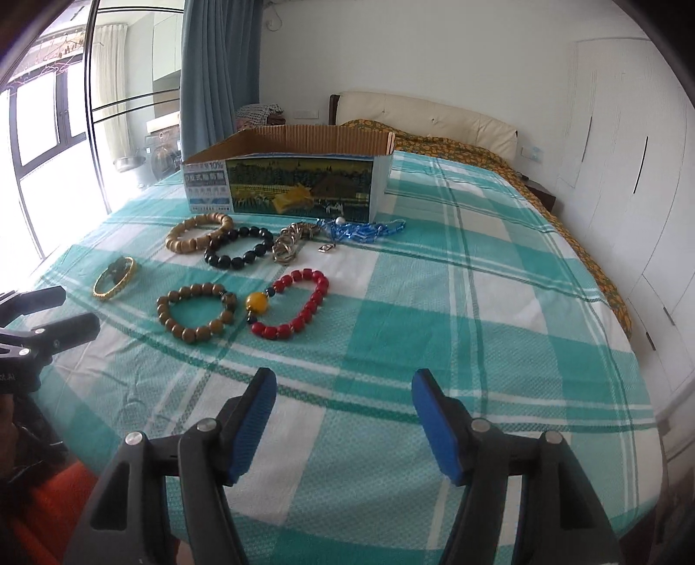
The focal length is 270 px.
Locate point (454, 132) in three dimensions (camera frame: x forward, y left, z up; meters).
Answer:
(1.802, -0.948, 1.427)

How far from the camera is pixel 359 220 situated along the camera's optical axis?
0.305 metres

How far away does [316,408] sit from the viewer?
0.474 ft

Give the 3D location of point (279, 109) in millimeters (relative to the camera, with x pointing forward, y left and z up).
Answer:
(2051, 606, 1845)

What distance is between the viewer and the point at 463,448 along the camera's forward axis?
0.210 feet

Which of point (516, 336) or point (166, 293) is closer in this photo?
point (516, 336)

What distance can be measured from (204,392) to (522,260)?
1.162 feet

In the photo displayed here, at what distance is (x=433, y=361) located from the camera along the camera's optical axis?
17.1 centimetres

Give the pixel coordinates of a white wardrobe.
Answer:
[630,174]

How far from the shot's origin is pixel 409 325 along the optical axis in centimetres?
19.5

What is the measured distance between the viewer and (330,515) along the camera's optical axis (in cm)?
9.9

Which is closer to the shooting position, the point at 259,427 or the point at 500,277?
the point at 259,427

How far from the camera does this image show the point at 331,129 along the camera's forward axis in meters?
0.396

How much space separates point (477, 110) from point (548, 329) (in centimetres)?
251.3

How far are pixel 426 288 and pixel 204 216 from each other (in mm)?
284

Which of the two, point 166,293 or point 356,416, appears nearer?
point 356,416

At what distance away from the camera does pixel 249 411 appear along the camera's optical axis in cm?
8.2

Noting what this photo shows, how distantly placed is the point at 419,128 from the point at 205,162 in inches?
85.88
